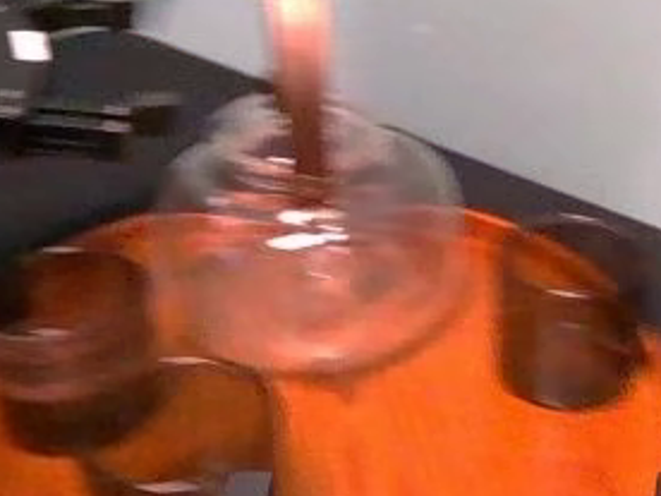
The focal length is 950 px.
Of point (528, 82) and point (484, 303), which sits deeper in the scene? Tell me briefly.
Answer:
Point (528, 82) is further away.
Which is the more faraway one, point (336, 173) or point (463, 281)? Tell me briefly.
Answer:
Point (463, 281) is the farther one.
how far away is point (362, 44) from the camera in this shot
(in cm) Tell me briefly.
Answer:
Estimated at 68.1 cm.
